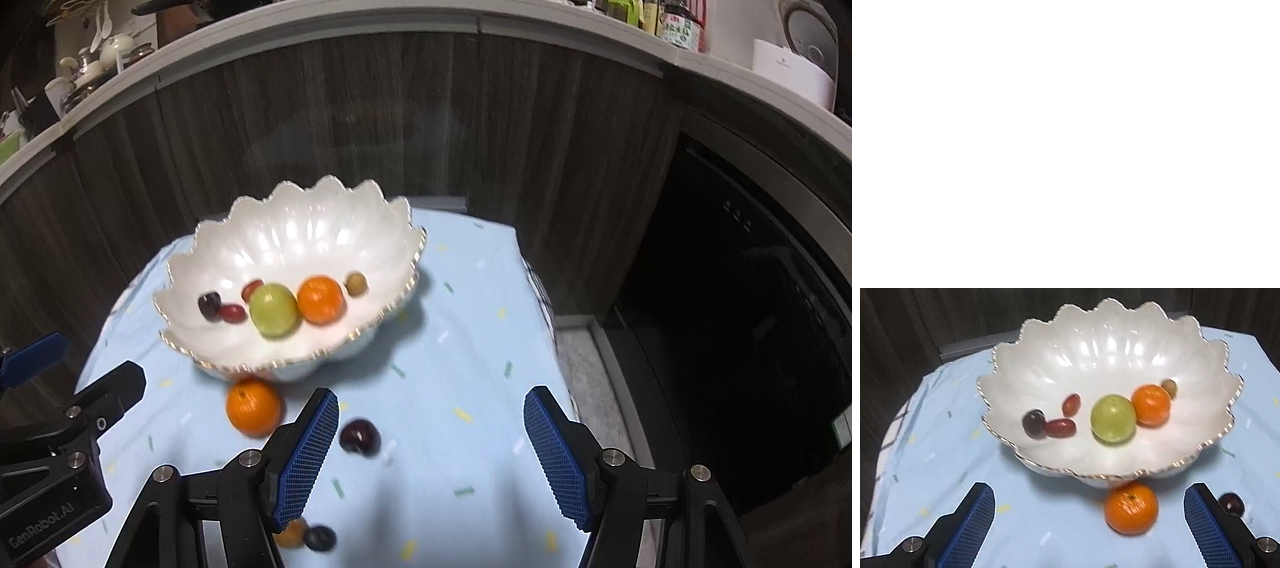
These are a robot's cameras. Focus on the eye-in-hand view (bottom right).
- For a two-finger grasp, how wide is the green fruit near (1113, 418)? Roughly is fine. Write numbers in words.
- two inches
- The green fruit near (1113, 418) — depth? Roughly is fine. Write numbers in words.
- eleven inches
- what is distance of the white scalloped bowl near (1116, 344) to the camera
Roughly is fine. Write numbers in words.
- sixteen inches
